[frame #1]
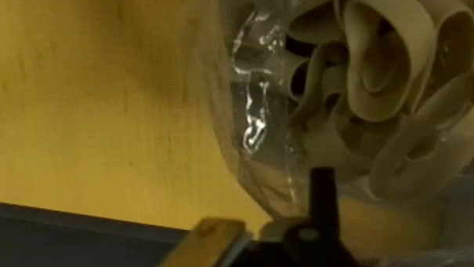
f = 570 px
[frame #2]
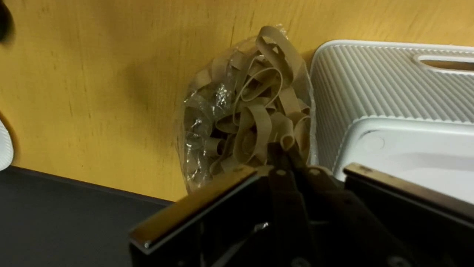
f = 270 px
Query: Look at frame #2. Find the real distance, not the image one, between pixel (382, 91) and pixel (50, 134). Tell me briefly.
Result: Somewhere around 0.512 m.
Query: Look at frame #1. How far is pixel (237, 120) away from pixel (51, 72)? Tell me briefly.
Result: Estimated: 0.245 m.
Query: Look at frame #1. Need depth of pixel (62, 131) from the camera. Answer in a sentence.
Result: Its depth is about 0.482 m.
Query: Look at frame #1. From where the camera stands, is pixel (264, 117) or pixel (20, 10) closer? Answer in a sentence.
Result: Pixel (264, 117) is nearer.
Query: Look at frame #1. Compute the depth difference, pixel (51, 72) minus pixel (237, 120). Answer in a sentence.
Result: That's about 0.202 m.
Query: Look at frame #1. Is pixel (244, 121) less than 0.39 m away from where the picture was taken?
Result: Yes
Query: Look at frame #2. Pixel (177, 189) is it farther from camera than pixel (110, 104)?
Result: Yes
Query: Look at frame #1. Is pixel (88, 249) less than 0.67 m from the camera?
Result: Yes
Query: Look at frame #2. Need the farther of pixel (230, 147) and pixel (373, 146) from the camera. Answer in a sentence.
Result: Pixel (230, 147) is the farther one.
